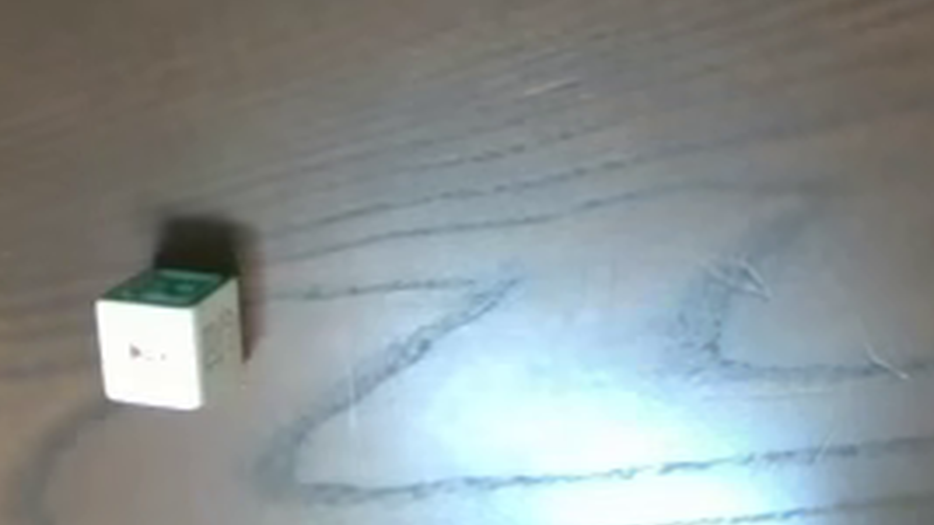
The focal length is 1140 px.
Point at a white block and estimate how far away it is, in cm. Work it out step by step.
Location: (169, 327)
Edges: (99, 339), (239, 339)
Size in the image = 239 - 99 = 140 px
Real size ≈ 3.9 cm
Distance from the camera = focal length * real size / size in the image = 1140 * 3.9 / 140 = 31.8 cm
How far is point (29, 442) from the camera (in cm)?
37.3
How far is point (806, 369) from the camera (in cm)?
30.3
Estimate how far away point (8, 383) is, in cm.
36.9
